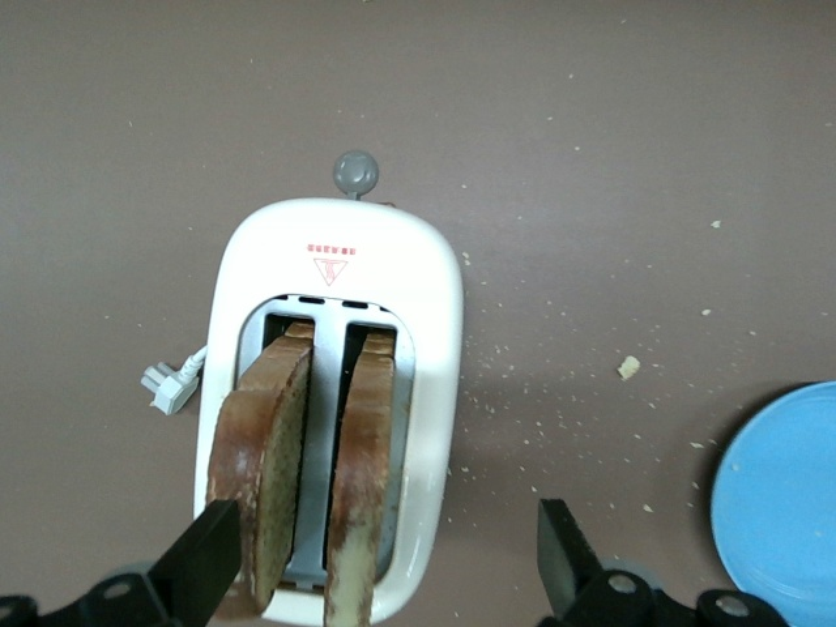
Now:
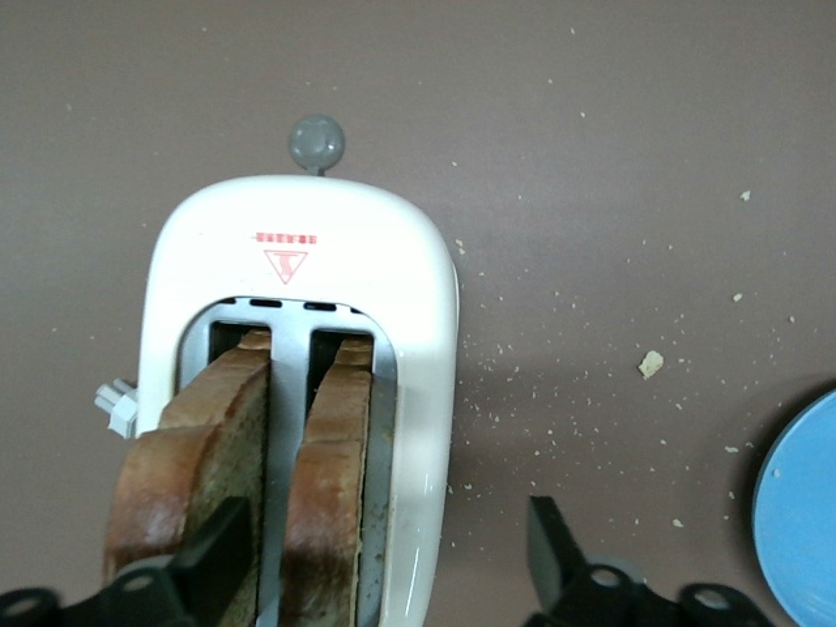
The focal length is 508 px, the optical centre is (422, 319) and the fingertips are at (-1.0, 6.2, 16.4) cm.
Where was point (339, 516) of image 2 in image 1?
[376, 456]
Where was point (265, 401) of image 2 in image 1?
[307, 379]
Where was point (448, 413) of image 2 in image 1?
[453, 401]
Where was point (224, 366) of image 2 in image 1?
[279, 348]
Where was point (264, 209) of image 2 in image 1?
[315, 225]
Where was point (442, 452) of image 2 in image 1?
[446, 435]
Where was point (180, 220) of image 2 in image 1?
[247, 231]
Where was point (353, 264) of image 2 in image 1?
[383, 272]
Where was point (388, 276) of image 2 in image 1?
[411, 283]
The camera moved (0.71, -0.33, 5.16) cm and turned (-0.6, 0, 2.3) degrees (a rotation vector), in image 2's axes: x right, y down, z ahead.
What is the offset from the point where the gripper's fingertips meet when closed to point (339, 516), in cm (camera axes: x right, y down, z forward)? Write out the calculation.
Same point in image 1: (376, 456)
Lens distortion: small
Without the rotation = (376, 456) rotated by (0.6, 0, -2.3) degrees = (382, 452)
Parallax in y = 452 - 516 = -64 px
Pixels from centre = 452 - 319 = 133 px
Depth = (focal length * move down - pixels from centre * move ahead) / parallax = (508 * (-0.33) - 133 * 5.16) / (-64) = (-167.64 - 686.28) / (-64) = -853.92 / (-64) = 13.3 cm
Right of the camera = (x - centre x) * depth / focal length = (339 - 422) * 13.3 / 508 = -2.2 cm
Down from the camera = (y - centre y) * depth / focal length = (516 - 319) * 13.3 / 508 = 5.2 cm
Offset = (right, down, depth) - fingertips = (-2.2, 5.2, 13.3) - (-1.0, 6.2, 16.4) = (-1.2, -1.0, -3.1) cm
Between the fingers? maybe
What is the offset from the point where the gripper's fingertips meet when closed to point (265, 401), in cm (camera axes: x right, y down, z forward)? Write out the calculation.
Same point in image 1: (307, 379)
Lens distortion: small
Without the rotation = (307, 379) rotated by (0.6, 0, -2.3) degrees = (310, 378)
Parallax in x = 310 - 265 = 45 px
Pixels from centre = 310 - 422 = -112 px
Depth = (focal length * move right - pixels from centre * move ahead) / parallax = (508 * 0.71 - (-112) * 5.16) / 45 = (360.68 - (-577.92)) / 45 = 938.6 / 45 = 20.9 cm
Right of the camera = (x - centre x) * depth / focal length = (265 - 422) * 20.9 / 508 = -6.5 cm
Down from the camera = (y - centre y) * depth / focal length = (401 - 319) * 20.9 / 508 = 3.4 cm
Offset = (right, down, depth) - fingertips = (-6.5, 3.4, 20.9) - (-1.0, 6.2, 16.4) = (-5.5, -2.8, 4.5) cm
Between the fingers? no
